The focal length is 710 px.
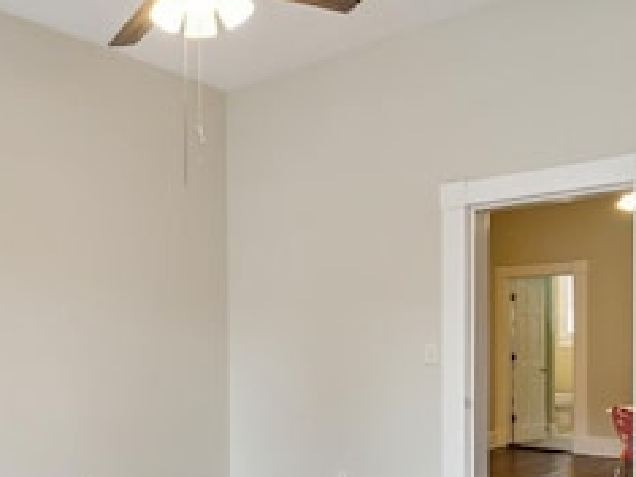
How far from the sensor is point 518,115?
457cm

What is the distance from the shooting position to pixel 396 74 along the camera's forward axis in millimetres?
4975

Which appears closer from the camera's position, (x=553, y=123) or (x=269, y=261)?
(x=553, y=123)

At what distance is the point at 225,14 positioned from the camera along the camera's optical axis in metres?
2.64

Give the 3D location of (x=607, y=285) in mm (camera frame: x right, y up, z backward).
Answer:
(3025, -607, -8865)

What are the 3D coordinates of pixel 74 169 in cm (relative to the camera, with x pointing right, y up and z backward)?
(-158, 45, -445)

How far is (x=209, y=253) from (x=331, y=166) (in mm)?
1100

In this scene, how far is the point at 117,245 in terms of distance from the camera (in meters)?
4.70

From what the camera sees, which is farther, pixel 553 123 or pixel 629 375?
pixel 629 375

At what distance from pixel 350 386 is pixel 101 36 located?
2810 millimetres

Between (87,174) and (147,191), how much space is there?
1.75ft

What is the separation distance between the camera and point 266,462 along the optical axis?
5191 millimetres

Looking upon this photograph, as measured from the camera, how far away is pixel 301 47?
5005mm

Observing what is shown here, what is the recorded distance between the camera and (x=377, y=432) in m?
4.75

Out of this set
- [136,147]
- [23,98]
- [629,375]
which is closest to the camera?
[23,98]

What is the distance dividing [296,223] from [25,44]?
7.21ft

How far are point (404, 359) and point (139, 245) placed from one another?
6.29 feet

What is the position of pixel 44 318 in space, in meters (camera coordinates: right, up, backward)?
(-1.70, -0.48, -4.13)

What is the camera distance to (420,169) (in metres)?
4.81

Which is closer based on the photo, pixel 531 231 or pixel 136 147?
pixel 136 147

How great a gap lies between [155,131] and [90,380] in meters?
1.85

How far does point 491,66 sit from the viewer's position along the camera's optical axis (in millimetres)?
4675

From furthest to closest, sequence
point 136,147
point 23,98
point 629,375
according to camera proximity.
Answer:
1. point 629,375
2. point 136,147
3. point 23,98
